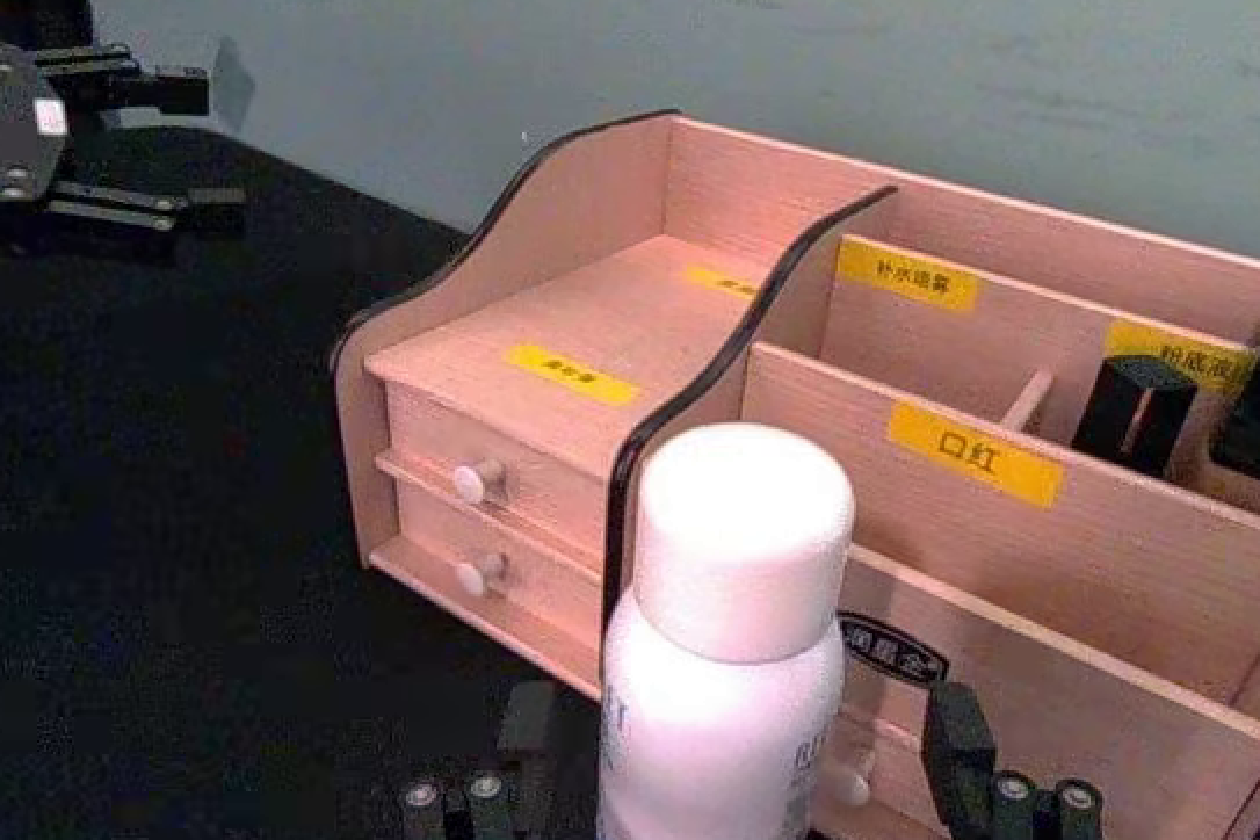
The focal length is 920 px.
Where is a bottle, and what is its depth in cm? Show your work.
Pixel: (727, 676)
Edges: (604, 666), (843, 680)
Size in pixels = sqrt((843 - 604)^2 + (680 - 666)^2) = 239 px
Actual size: about 4.1 cm
Depth = focal length * actual size / size in pixels = 920 * 4.1 / 239 = 15.8 cm
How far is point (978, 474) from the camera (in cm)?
25.6
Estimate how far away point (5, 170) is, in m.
0.294
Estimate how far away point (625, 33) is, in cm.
49.6
